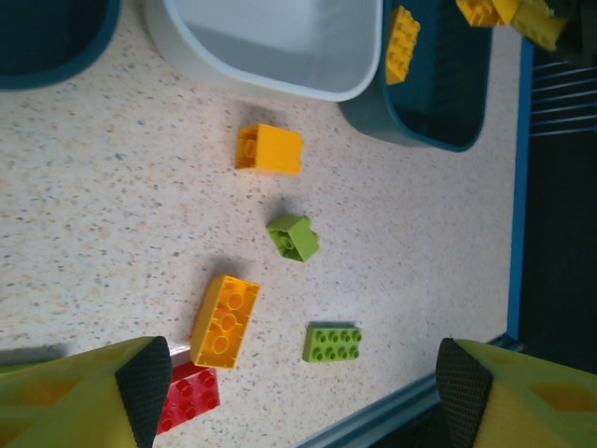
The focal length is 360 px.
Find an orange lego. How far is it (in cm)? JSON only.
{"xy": [229, 301], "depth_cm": 26.1}
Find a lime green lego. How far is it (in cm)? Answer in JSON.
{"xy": [330, 343], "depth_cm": 33.9}
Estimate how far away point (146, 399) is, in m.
0.083
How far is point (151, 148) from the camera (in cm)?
23.9
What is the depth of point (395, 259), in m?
0.404
